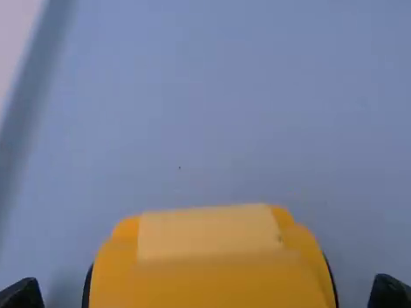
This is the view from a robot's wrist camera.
What's the range from the camera to the spot at pixel <333, 241>? Reply in plain English.
Its depth is about 0.114m.

Okay, the paler block seen at <206, 232> versus the spot at pixel <365, 63>: which one's closer to the camera? Reply in plain English.
The paler block seen at <206, 232> is in front.

For this image, determine the depth of the spot at pixel <392, 192>. Reply in plain English.
It's roughly 0.122m from the lens.

How far away does the spot at pixel <314, 22> sit from the point where this was shot? Reply in plain English.
0.159m from the camera.

What's the depth of the spot at pixel <388, 90> in this frame? Reply in plain English.
The depth is 0.143m.

Could you estimate how far the spot at pixel <281, 98> is from the camera? Reply in plain English.
Close to 0.140m.

Please tell me the depth of the spot at pixel <308, 71> as seen from the camera. Reply in plain English.
The camera is 0.147m from the spot at pixel <308, 71>.

